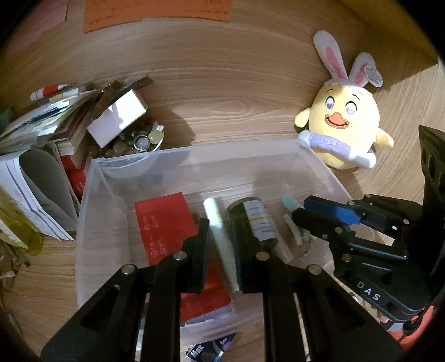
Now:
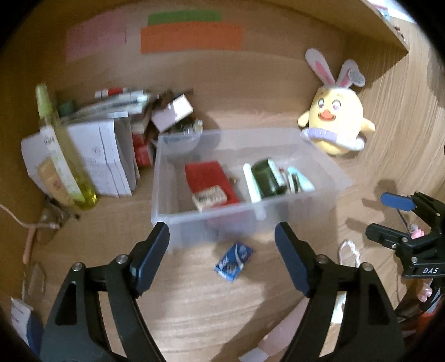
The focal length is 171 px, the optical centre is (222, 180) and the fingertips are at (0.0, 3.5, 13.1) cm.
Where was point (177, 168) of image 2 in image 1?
[127, 199]
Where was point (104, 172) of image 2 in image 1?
[35, 216]
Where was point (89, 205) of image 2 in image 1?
[37, 249]
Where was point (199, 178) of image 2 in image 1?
[152, 225]
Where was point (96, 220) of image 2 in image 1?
[45, 271]
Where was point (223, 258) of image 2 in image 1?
[195, 347]
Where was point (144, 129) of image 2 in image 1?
[74, 149]
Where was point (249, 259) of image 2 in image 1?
[231, 343]
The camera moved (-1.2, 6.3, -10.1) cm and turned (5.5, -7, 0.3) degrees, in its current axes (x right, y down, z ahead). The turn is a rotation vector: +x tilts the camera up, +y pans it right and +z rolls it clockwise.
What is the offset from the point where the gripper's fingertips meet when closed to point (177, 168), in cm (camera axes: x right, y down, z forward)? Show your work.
Same point in image 1: (127, 199)
Lens distortion: large, but it has little effect on this depth
Corrected for the turn = (127, 199) rotated by (-5.5, 7, -0.3) degrees = (152, 215)
Parallax in y = 215 − 168 = 47 px
Pixels from centre = 215 − 180 = 35 px
Depth = (focal length × move down − pixels from centre × move ahead) ÷ parallax = (171 × 6.3 − 35 × (-10.1)) ÷ 47 = (1077.3 − (-353.5)) ÷ 47 = 1430.8 ÷ 47 = 30.4 cm
Right of the camera = (x − centre x) × depth ÷ focal length = (177 − 222) × 30.4 ÷ 171 = -8.0 cm
Down from the camera = (y − centre y) × depth ÷ focal length = (168 − 180) × 30.4 ÷ 171 = -2.1 cm
Offset = (right, down, depth) − fingertips = (-8.0, -2.1, 30.4) − (0.0, 3.5, 13.1) = (-8.0, -5.6, 17.3) cm
Between the fingers? no
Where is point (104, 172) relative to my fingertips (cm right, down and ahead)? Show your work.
Same point in image 1: (35, 216)
Lens distortion: too large to triangulate
Estimated depth ≈ 21.8 cm
Right of the camera ≈ -18.0 cm
Down from the camera ≈ -1.2 cm
Offset = (right, down, depth) − fingertips = (-18.0, -1.2, 21.8) − (0.0, 3.5, 13.1) = (-18.0, -4.7, 8.7) cm
Between the fingers? no
